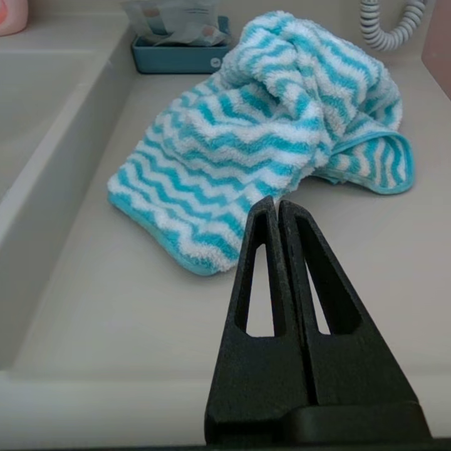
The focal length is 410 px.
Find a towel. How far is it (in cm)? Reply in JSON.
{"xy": [256, 138], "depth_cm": 27.2}
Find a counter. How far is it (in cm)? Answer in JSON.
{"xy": [444, 282], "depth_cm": 27.8}
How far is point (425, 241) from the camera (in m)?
0.303
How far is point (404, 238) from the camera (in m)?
0.305
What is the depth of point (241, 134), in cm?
27.6
